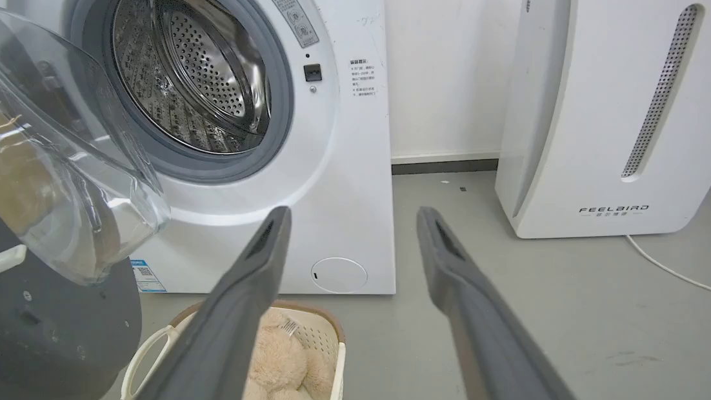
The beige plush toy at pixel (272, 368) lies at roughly 475 millimetres from the camera.
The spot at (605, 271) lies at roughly 683 millimetres from the camera.
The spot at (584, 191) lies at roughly 663 millimetres from the camera.
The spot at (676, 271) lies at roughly 658 millimetres from the camera.
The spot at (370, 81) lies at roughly 406 millimetres from the camera.
